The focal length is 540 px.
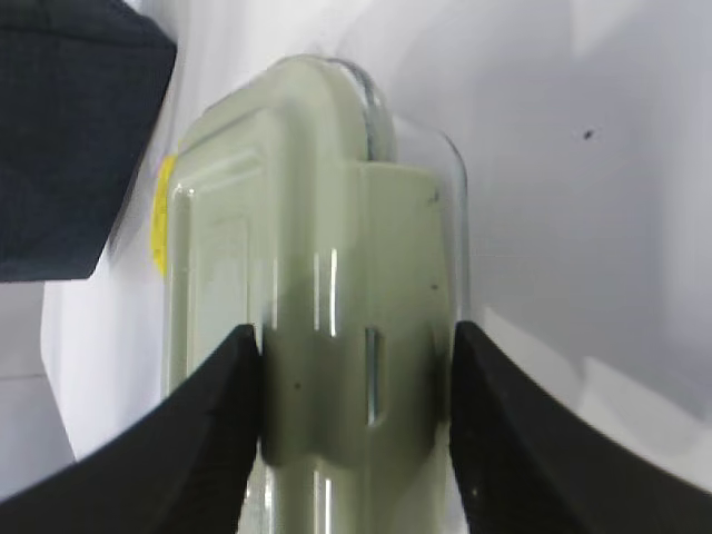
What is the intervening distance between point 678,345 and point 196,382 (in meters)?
0.09

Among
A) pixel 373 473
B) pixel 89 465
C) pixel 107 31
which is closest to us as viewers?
pixel 89 465

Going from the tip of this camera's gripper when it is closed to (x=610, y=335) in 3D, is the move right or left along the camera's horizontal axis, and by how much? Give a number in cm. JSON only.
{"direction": "right", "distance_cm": 5.6}

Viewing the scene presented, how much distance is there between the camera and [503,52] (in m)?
0.14

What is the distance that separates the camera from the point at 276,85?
121 mm

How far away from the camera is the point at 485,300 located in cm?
14.8

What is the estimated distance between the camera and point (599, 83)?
0.403 ft

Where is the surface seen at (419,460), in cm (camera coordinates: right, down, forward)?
(1.1, 3.9, 10.1)

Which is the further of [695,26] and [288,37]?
[288,37]

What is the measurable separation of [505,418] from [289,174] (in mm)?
59

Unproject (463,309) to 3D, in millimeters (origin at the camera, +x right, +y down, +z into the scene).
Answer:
(29, 18, 153)

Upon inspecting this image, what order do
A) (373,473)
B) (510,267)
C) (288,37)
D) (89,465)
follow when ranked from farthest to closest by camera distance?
(288,37) > (510,267) > (373,473) > (89,465)

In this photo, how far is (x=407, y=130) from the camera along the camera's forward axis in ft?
0.57

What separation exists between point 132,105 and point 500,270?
0.31 meters

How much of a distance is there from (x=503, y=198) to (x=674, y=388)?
5.9 cm

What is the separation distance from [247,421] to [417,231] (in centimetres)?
4.8

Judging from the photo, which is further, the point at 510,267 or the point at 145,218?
the point at 145,218

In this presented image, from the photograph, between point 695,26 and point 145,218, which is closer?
point 695,26

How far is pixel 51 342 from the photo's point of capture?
767mm

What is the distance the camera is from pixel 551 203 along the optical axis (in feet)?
0.43

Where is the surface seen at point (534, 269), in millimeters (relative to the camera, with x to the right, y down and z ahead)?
(44, 6, 136)

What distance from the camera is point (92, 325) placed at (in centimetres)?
55.4

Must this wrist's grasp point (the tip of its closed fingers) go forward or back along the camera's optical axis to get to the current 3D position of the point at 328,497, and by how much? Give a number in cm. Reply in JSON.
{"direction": "back", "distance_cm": 2.4}

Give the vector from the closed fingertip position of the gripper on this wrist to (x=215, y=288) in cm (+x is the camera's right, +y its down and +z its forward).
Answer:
(-3.5, -1.5, 1.8)

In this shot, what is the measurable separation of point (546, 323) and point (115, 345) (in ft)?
1.42

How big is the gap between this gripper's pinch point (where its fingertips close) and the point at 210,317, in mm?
43

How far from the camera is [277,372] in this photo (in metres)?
0.10
